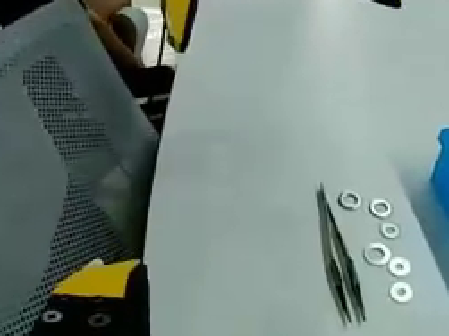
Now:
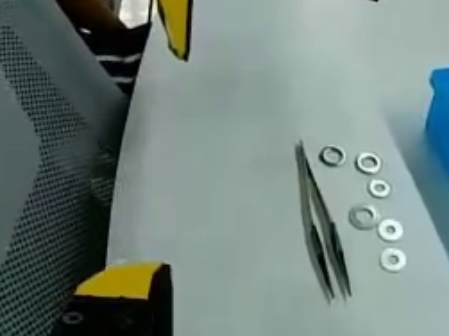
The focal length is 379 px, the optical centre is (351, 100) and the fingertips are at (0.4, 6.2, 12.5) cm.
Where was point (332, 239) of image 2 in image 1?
[349, 273]
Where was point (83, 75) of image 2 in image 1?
[117, 108]
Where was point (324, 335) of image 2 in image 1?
out of view
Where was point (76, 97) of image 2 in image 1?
[108, 129]
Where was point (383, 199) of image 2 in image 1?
[393, 240]
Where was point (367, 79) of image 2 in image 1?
[379, 131]
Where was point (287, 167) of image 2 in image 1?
[309, 208]
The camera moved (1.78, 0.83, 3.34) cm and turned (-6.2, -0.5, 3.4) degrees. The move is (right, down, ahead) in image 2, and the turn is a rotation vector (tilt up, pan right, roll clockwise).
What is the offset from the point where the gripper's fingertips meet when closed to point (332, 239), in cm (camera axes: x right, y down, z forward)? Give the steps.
In image 1: (349, 273)
Lens distortion: significant, but it mostly cancels in the depth
Without the rotation = (349, 273) rotated by (6.2, 0.5, -3.4) degrees = (361, 225)
Shift in x = 361 - 332 = 29 px
Pixels from centre = 361 - 351 = 10 px
Depth = (focal length * move right - pixels from centre * move ahead) / shift = (379 * 1.78 - 10 * 3.34) / 29 = (674.62 - 33.4) / 29 = 641.22 / 29 = 22.1 cm
Right of the camera: about -1.1 cm
Down from the camera: about 8.5 cm
From the fingertips = (right, down, depth) - fingertips = (-1.1, 8.5, 22.1) - (0.4, 6.2, 12.5) = (-1.5, 2.3, 9.6) cm
Between the fingers? no
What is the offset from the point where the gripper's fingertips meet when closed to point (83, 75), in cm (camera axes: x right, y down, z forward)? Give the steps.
In image 1: (117, 108)
Lens distortion: too large to triangulate
Estimated depth: about 25.3 cm
Right of the camera: about -21.9 cm
Down from the camera: about -2.0 cm
From the fingertips = (right, down, depth) - fingertips = (-21.9, -2.0, 25.3) - (0.4, 6.2, 12.5) = (-22.3, -8.2, 12.8) cm
Between the fingers? no
